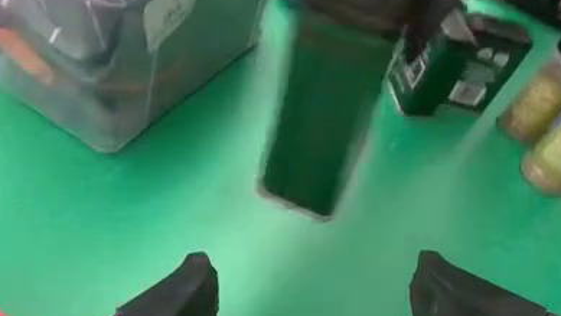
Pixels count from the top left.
the box at <103, 19> left-right relation to gripper	left
the box at <103, 19> range from camera	237 millimetres
the box at <103, 19> above/below tool axis (wrist cam)	up by 59 millimetres
